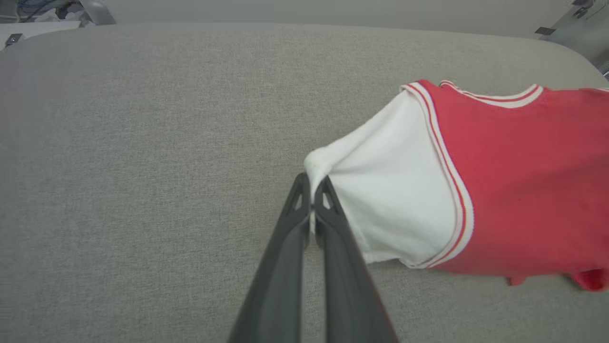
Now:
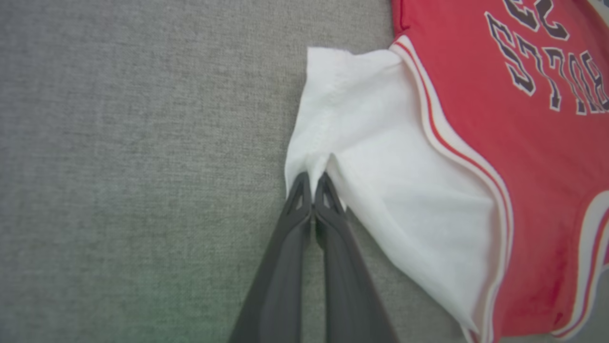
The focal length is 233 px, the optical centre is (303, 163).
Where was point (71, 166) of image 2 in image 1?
[181, 326]
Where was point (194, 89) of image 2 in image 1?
[233, 268]
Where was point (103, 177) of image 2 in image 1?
[197, 329]
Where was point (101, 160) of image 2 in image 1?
[195, 320]
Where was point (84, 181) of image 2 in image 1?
[189, 333]
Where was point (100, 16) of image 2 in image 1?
[179, 237]
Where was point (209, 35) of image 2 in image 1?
[235, 232]
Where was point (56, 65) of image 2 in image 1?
[164, 272]
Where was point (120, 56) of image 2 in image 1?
[194, 259]
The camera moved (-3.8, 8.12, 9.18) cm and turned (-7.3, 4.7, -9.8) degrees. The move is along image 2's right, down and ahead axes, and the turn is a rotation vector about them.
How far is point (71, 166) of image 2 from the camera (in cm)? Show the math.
Same point in image 1: (181, 326)
Lens distortion: too large to triangulate
Depth ≈ 8.1 cm
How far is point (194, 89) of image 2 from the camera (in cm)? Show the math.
Same point in image 1: (233, 268)
Lens distortion: small
With the camera's turn undone = (233, 268) rotated by (7.3, -4.7, 9.8) degrees = (201, 222)
Shift in y = 222 − 89 = 133 px
Pixels from centre = 222 − 163 = 59 px
Depth = (focal length × move down − pixels from centre × move ahead) / shift = (233 × 8.12 − 59 × 9.18) / 133 = (1891.96 − 541.62) / 133 = 1350.34 / 133 = 10.2 cm
